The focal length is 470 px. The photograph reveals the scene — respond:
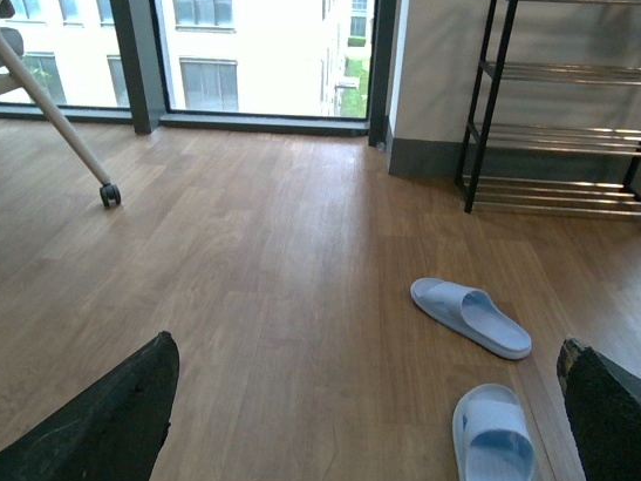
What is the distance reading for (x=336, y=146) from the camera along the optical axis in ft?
5.341

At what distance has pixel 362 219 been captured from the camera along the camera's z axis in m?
1.169

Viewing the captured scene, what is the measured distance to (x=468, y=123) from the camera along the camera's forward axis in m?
1.291

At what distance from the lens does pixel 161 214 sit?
46.95 inches

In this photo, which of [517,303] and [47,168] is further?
[47,168]

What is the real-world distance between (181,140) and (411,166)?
0.813 meters

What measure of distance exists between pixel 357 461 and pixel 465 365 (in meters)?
0.254

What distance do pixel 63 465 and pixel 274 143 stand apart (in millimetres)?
1630

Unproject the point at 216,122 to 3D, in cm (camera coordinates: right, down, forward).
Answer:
(-39.0, -44.1, 176.3)

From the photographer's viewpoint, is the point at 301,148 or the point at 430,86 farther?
the point at 301,148

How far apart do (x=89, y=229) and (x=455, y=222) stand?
2.920ft

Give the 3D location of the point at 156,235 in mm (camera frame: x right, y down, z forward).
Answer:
(-385, -12, 1099)

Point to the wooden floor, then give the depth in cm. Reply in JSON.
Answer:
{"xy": [252, 269], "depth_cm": 98.0}

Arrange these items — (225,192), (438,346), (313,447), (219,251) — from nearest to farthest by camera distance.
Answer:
(313,447) < (438,346) < (219,251) < (225,192)

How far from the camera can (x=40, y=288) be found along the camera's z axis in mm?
913

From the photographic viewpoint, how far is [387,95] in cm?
148.7

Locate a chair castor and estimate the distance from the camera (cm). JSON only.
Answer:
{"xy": [109, 194], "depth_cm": 119.9}

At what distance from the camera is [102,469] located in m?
0.069

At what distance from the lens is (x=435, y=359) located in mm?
765
